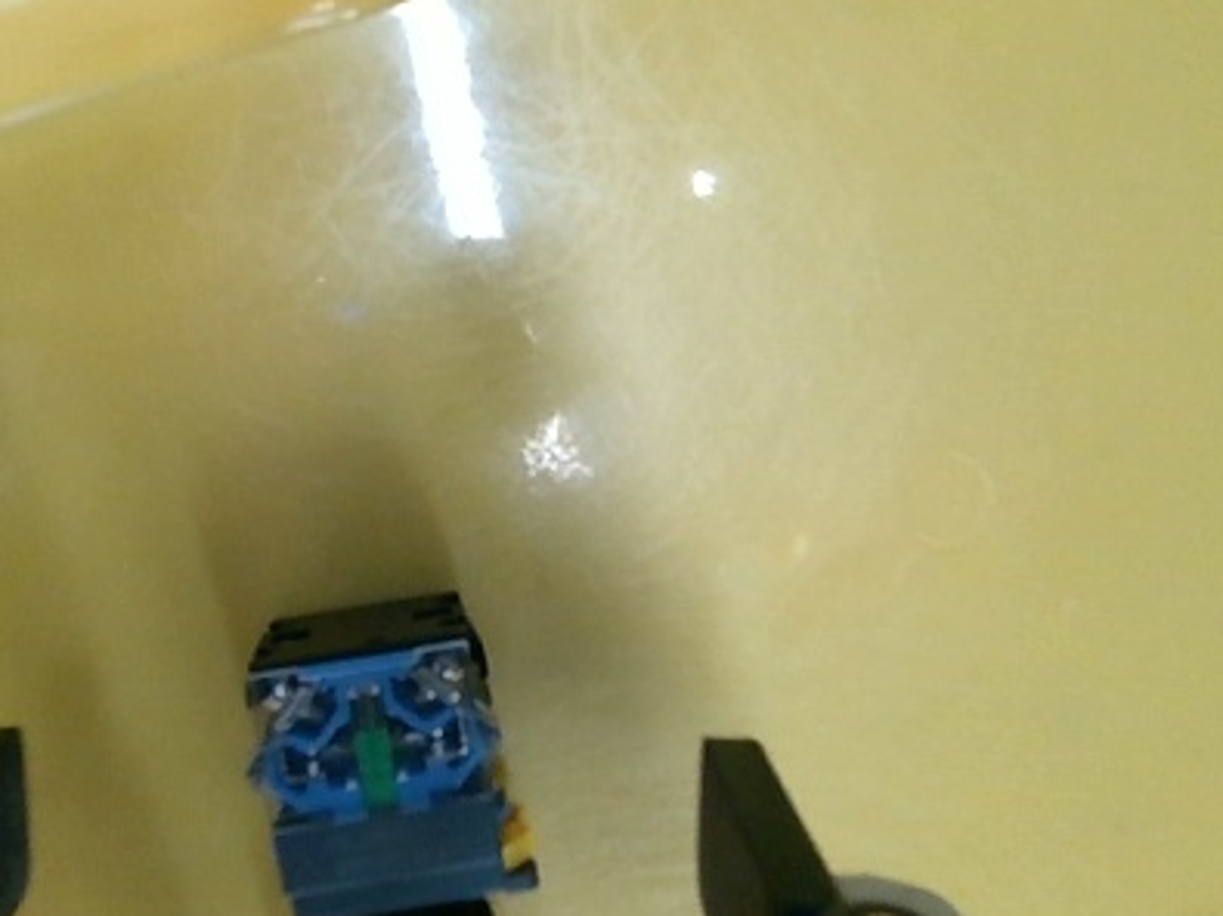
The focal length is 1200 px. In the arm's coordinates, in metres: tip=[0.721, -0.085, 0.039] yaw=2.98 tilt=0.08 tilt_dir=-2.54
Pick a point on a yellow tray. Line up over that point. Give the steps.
Yellow tray: pixel (760, 174)
Going straight down, the gripper lands at: (374, 741)
Offset right in the picture ~ 0.064 m
Offset up in the picture ~ 0.083 m
Picture right, in the arm's axes = (cos(yaw), sin(yaw)) = (cos(2.98), sin(2.98)) = (-0.987, 0.161)
Picture up, in the arm's axes = (-sin(yaw), cos(yaw)) = (-0.161, -0.987)
Move = offset right * picture right + offset up * picture up = 0.064 * (-0.987, 0.161) + 0.083 * (-0.161, -0.987) = (-0.077, -0.072) m
Target = tip + move = (0.721, -0.085) + (-0.077, -0.072) = (0.644, -0.157) m
Length of the move = sqrt((-0.077)**2 + (-0.072)**2) = 0.105 m
Lined up before moving (within 0.02 m)? 0.105 >= 0.02, so no
